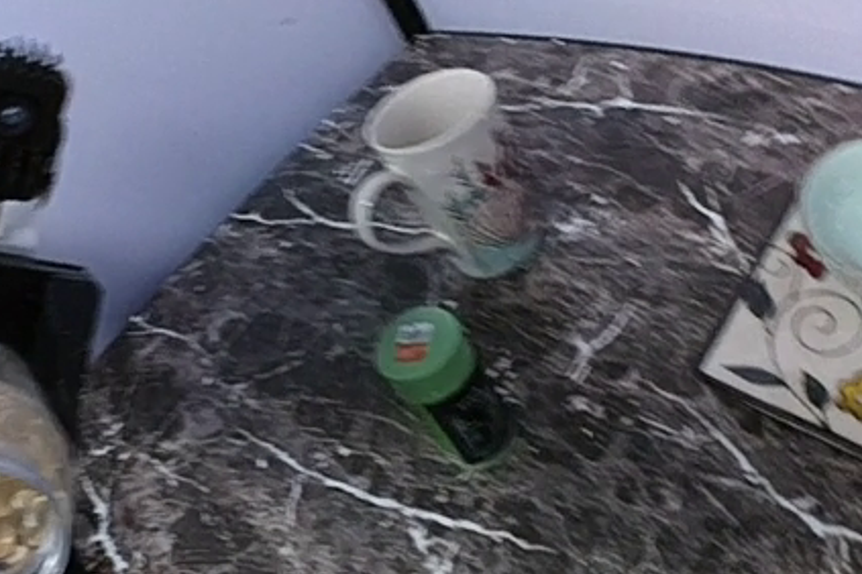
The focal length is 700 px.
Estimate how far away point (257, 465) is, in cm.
52.0
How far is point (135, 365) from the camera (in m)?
0.677
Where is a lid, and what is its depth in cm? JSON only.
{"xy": [424, 353], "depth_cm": 36.8}
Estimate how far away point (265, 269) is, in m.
0.674
